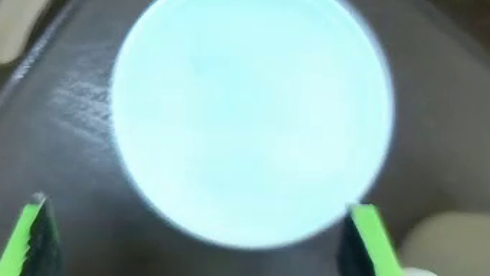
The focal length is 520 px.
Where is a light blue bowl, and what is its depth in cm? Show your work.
Pixel: (252, 99)
Edges: (111, 107), (393, 107)
Span in pixels = 393 - 111 = 282 px
True span ≈ 11.4 cm
Depth = focal length × true span / span in pixels = 520 × 11.4 / 282 = 21.0 cm
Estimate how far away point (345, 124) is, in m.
0.206
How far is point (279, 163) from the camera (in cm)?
20.4
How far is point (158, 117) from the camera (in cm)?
20.0
